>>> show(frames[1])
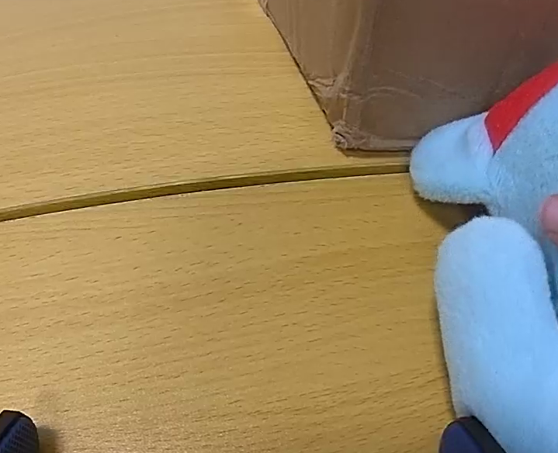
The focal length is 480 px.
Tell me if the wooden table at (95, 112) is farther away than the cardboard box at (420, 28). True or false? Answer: True
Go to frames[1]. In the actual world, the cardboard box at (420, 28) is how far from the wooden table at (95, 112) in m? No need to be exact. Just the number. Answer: 0.15
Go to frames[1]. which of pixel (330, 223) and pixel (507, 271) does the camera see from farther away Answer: pixel (330, 223)
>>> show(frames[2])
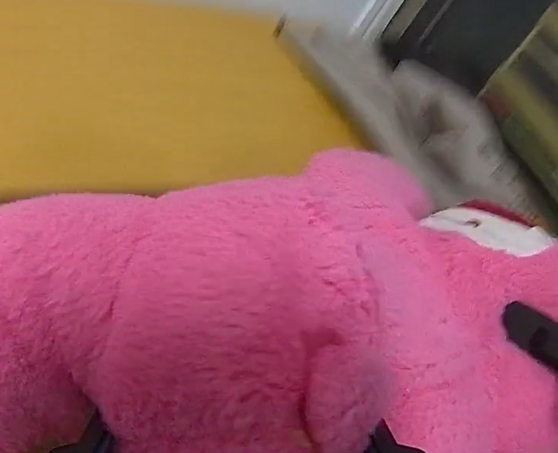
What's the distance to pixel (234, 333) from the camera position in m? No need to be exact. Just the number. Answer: 0.11
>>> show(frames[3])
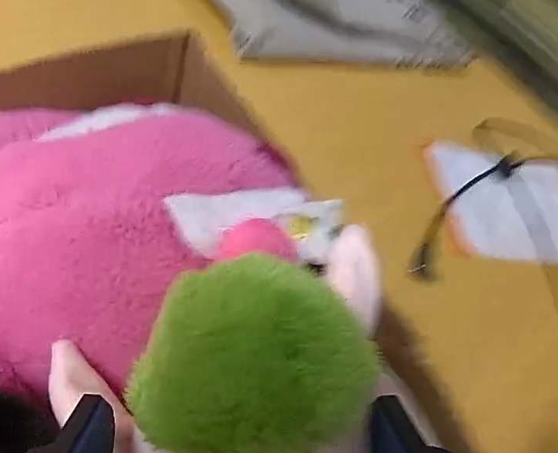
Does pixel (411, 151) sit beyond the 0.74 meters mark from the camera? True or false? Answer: False
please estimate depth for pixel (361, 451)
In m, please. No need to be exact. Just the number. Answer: 0.10
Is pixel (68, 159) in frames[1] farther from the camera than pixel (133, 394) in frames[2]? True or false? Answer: True
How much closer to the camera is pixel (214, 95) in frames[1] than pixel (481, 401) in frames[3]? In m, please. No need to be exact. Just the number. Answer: 0.04
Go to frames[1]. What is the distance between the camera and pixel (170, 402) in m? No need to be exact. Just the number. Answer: 0.12
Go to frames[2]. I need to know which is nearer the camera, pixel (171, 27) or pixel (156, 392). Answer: pixel (156, 392)
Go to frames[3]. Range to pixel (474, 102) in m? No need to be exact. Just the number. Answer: 0.49
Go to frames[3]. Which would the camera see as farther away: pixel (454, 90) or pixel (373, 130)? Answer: pixel (454, 90)
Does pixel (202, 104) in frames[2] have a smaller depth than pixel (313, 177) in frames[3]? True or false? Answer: False
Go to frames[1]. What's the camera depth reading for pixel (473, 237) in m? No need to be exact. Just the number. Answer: 0.12
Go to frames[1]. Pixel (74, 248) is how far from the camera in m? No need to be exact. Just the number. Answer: 0.15
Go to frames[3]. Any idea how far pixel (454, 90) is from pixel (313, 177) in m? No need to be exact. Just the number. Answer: 0.26
